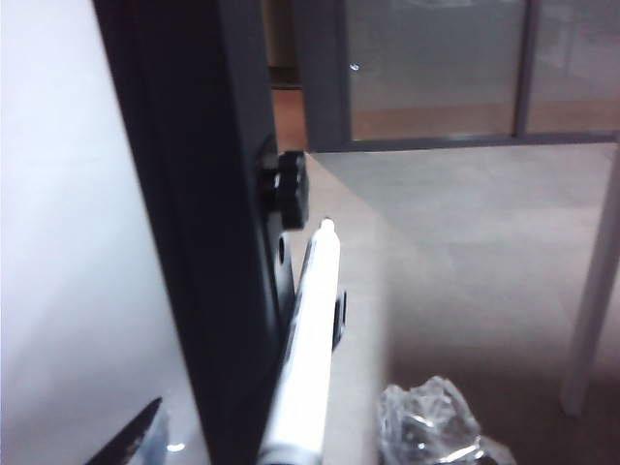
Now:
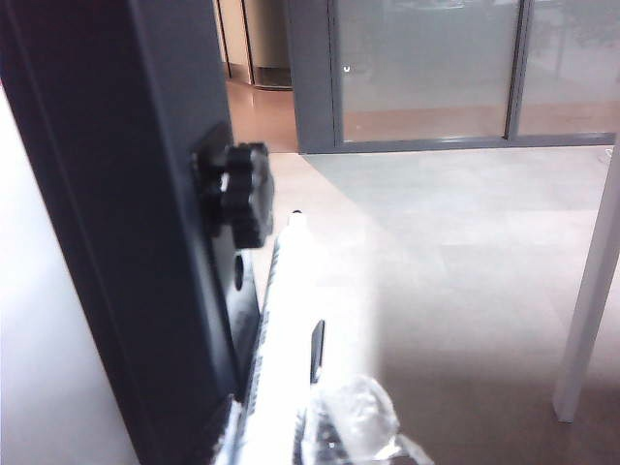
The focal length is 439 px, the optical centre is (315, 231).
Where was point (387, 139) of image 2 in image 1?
[396, 138]
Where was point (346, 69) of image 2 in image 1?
[354, 68]
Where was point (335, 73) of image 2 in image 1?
[344, 73]
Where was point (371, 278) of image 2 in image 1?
[380, 275]
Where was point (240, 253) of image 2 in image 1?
[283, 236]
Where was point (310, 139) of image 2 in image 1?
[319, 137]
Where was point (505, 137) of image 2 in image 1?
[513, 134]
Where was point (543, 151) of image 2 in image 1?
[552, 149]
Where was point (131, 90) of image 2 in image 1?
[220, 115]
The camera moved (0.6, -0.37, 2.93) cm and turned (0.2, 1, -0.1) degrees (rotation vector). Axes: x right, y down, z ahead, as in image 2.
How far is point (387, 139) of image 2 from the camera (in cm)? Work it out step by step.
In image 1: (396, 138)
Lens distortion: small
Corrected for the turn = (396, 138) rotated by (-0.2, -1, 0.1) degrees = (388, 140)
Parallax in x = 388 - 387 = 1 px, too small to triangulate
Estimated depth ≈ 287.4 cm
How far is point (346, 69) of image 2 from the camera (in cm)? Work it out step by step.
In image 1: (354, 68)
Lens distortion: small
Corrected for the turn = (354, 68) rotated by (-0.2, -1, 0.1) degrees = (347, 70)
Parallax in x = 347 - 346 = 1 px, too small to triangulate
Estimated depth ≈ 269.4 cm
